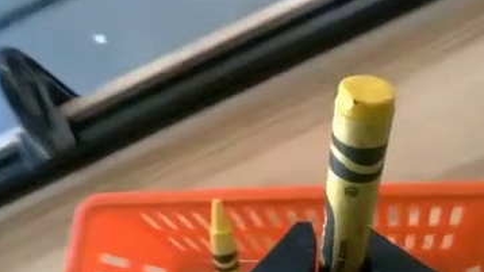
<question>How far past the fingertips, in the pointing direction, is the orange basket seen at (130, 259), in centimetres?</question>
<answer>5.2</answer>
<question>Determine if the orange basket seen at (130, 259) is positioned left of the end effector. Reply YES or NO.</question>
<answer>YES</answer>
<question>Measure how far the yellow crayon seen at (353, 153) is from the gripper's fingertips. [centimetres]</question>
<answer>4.7</answer>
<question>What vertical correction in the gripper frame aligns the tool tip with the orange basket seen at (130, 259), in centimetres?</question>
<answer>down 3.6</answer>
